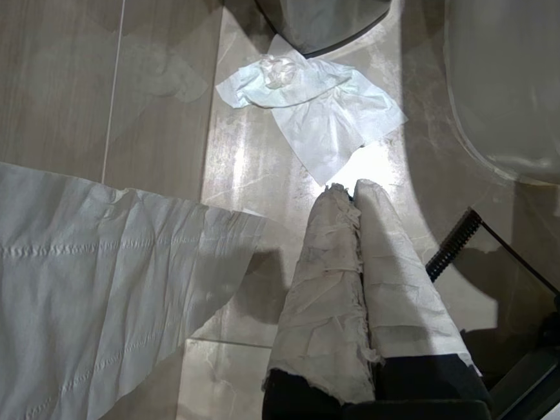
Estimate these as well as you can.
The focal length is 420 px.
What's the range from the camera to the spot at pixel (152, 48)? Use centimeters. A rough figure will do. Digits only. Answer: 41
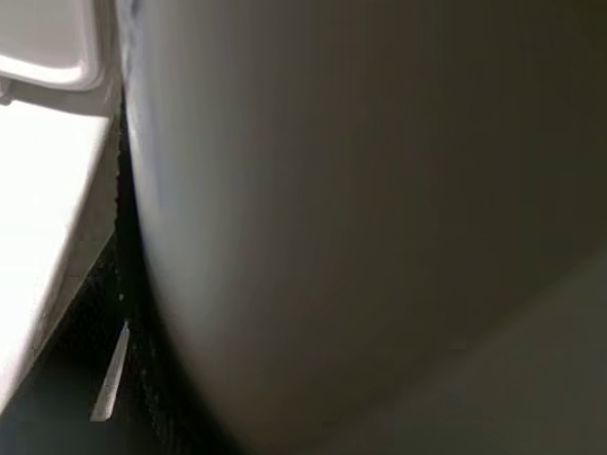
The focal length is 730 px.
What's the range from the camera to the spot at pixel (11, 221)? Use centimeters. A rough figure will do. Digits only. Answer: 35
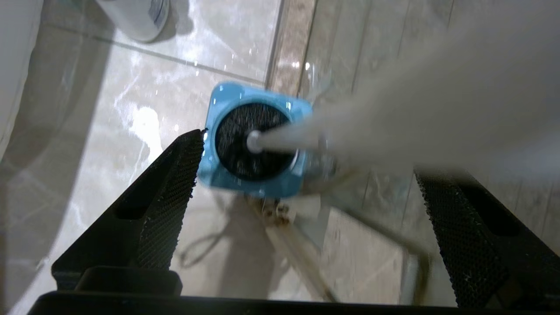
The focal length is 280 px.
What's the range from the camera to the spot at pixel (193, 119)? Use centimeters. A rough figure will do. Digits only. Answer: 44
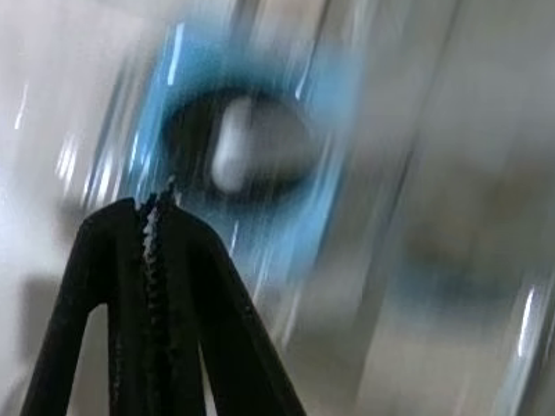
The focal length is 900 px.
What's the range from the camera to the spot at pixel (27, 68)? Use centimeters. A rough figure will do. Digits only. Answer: 58
